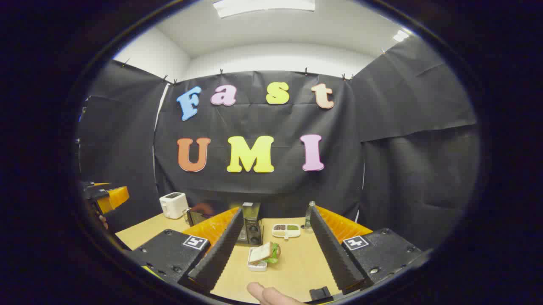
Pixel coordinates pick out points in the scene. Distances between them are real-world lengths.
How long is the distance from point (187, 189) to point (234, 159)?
526 mm

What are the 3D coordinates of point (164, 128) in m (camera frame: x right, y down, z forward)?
(-1.041, -0.288, 0.972)

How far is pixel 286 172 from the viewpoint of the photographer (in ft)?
3.289

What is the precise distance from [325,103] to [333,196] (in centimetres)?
88.3

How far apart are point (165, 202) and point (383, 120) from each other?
1.626 meters

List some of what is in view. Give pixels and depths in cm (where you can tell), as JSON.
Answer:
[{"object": "oven", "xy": [250, 228], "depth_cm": 51.0}, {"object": "toaster", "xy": [174, 205], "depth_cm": 67.7}, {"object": "small white tray", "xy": [258, 267]}, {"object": "divided dish", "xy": [286, 230], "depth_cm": 68.0}, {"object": "bottle", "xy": [307, 222]}]

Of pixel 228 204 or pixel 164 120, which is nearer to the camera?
pixel 228 204

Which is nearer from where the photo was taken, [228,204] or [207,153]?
[228,204]

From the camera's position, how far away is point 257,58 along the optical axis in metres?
1.137

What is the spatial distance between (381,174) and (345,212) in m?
0.487

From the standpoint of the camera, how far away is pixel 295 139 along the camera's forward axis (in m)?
1.029

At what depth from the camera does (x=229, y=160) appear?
1.011 metres

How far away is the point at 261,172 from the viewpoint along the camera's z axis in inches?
39.70

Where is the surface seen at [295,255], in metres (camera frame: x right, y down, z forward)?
(0.094, 0.494, 0.435)

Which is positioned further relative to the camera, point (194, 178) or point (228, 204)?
point (194, 178)

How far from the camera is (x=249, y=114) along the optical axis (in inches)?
40.88

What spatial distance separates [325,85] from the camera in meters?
1.040

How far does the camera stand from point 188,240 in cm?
6.2
